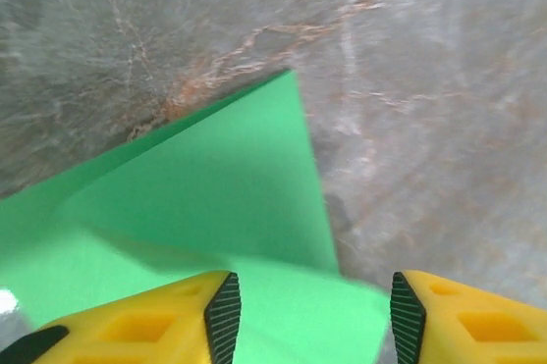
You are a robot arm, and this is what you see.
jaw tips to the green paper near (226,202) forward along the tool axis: 3.3 centimeters
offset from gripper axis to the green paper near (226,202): 2.8 centimeters to the left, 0.1 centimeters up
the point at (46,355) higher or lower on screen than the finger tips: lower
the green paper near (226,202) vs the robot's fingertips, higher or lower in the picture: higher
